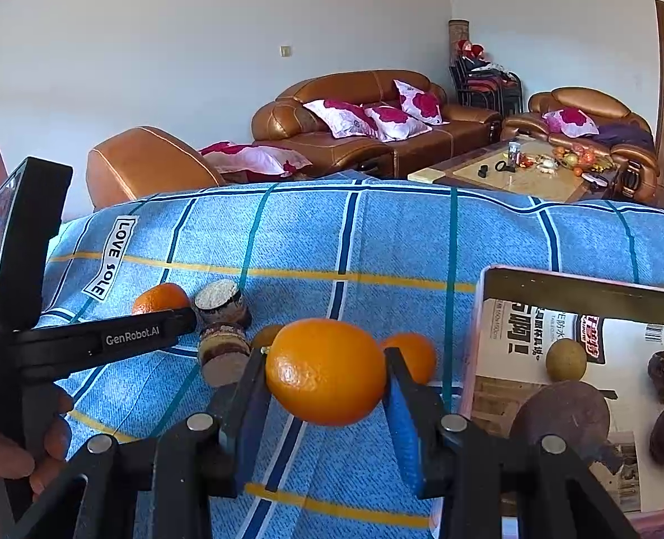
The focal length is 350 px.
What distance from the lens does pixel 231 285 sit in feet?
0.764

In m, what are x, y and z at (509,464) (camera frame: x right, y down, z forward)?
(0.043, 0.047, 0.065)

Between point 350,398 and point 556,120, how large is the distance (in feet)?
11.189

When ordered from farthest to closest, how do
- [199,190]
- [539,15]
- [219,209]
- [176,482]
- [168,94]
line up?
[539,15] → [168,94] → [199,190] → [219,209] → [176,482]

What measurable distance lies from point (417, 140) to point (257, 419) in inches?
93.50

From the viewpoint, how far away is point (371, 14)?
2.569m

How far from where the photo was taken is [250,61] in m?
2.111

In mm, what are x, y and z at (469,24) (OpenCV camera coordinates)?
(1709, -2993, 3178)

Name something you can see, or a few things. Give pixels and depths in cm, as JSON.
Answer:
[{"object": "orange", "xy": [326, 372], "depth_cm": 9.7}, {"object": "small yellow-green fruit", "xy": [566, 359], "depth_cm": 15.7}]

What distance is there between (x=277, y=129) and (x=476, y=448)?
92.24 inches

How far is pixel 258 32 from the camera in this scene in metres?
2.043

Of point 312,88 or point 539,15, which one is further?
point 539,15

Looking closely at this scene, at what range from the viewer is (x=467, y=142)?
249.8cm

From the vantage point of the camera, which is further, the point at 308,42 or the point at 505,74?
the point at 505,74

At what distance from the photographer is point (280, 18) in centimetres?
208.8

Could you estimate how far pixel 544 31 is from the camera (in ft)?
8.419

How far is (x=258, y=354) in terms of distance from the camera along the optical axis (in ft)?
0.362

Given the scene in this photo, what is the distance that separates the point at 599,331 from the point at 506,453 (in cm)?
17.9
